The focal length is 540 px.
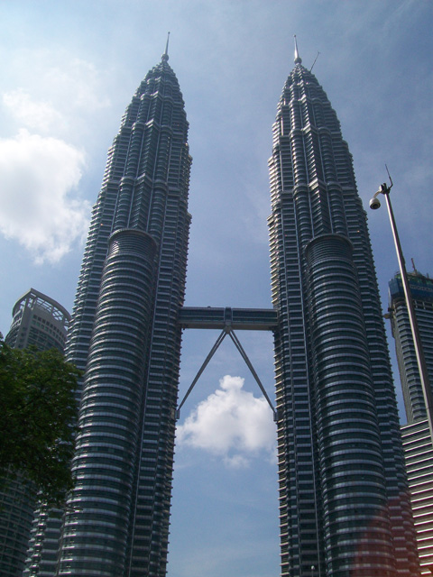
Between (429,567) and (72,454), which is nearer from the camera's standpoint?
(429,567)

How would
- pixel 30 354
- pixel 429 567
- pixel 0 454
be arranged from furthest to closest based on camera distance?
pixel 30 354
pixel 0 454
pixel 429 567

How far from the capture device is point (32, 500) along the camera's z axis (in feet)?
127

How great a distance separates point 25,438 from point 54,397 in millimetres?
3414

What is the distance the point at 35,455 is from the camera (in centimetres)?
3775

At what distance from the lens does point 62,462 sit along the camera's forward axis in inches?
1548

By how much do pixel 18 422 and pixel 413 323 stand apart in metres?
26.5

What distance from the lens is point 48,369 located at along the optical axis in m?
40.2

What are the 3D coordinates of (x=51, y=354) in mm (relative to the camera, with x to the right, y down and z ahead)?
(-12798, 5154, 42188)

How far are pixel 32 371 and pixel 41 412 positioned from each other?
3399 mm

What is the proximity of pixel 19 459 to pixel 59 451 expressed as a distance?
3449 mm

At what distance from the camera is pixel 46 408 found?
38656 mm

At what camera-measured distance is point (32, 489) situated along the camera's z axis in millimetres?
39062

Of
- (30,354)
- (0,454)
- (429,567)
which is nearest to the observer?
(429,567)

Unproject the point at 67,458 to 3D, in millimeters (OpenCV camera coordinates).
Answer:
(-11116, 12661, 40406)

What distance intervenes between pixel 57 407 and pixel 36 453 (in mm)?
3450

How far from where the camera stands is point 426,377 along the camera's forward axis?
3062 centimetres

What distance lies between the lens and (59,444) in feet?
131

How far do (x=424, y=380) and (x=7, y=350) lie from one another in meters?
29.0

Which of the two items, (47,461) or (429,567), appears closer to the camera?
(429,567)

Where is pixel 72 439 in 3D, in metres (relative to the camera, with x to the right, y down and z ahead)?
(-10.70, 11.24, 40.38)

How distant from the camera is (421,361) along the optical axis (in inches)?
1208
